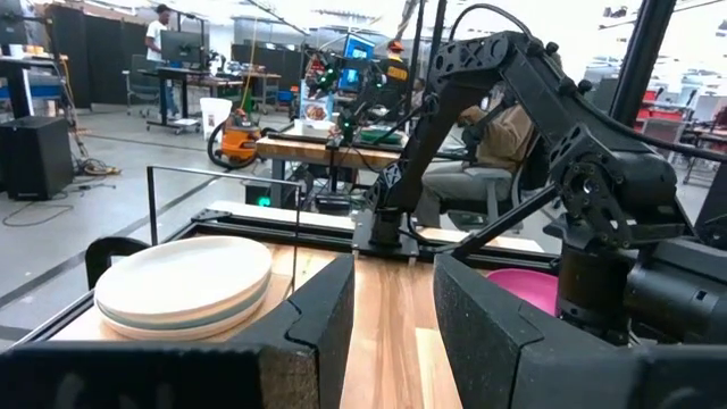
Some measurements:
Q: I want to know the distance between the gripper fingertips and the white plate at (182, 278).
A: Approximately 39.2 cm
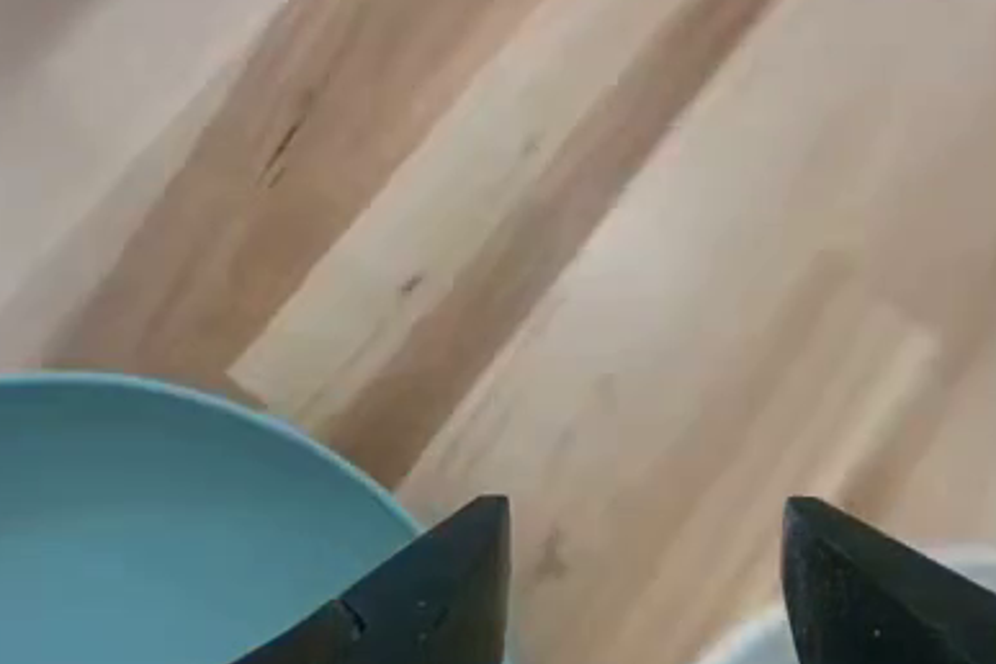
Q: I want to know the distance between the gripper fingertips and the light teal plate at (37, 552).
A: Approximately 14.2 cm
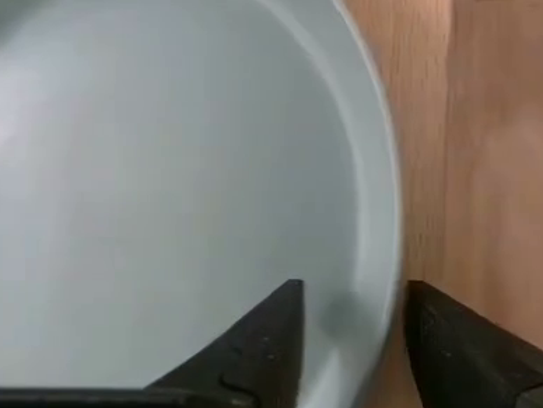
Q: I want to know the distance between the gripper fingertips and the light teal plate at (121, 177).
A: Approximately 8.8 cm
